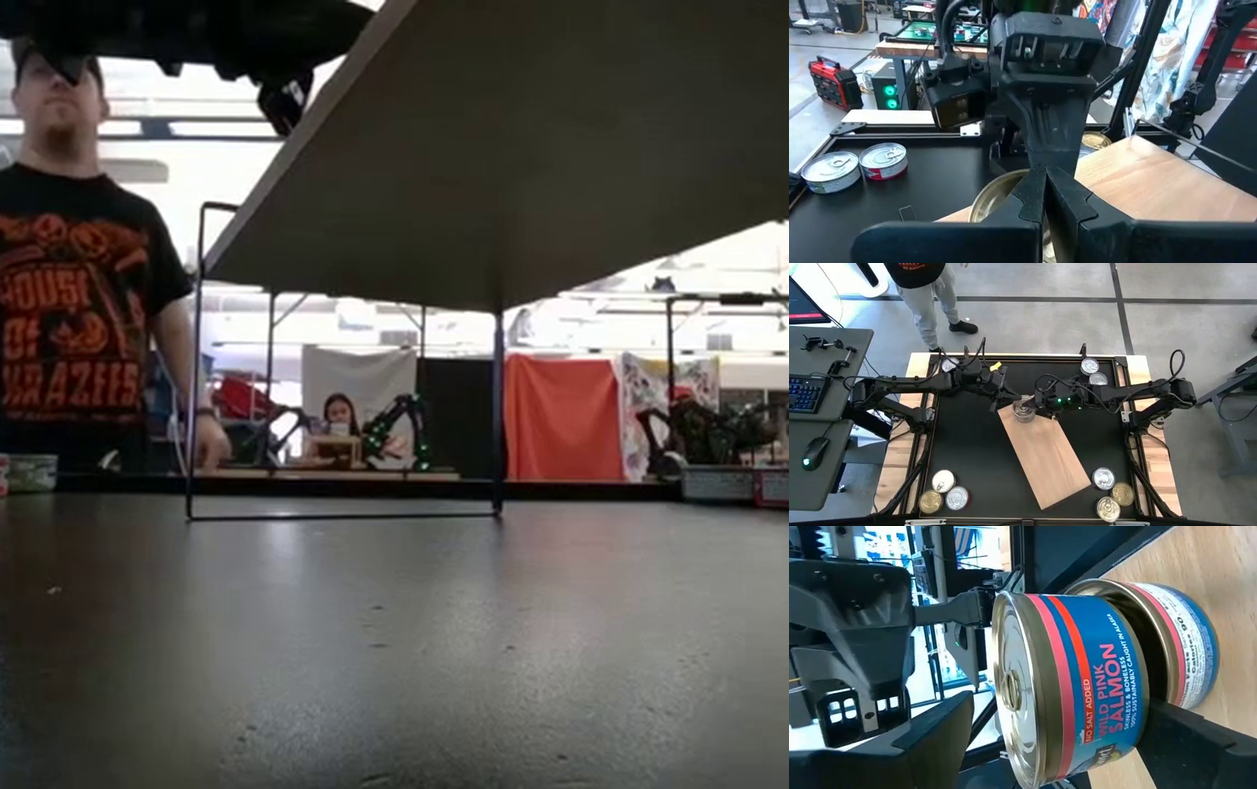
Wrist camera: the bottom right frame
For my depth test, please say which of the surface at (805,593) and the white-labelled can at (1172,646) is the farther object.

The surface at (805,593).

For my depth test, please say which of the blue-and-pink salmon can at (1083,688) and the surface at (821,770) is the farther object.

The blue-and-pink salmon can at (1083,688).

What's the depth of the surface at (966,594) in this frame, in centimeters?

About 49.9cm.

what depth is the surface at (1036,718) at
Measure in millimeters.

About 77mm.

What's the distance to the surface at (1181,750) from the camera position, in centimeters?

About 7.0cm.

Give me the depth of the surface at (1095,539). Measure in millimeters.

About 358mm.

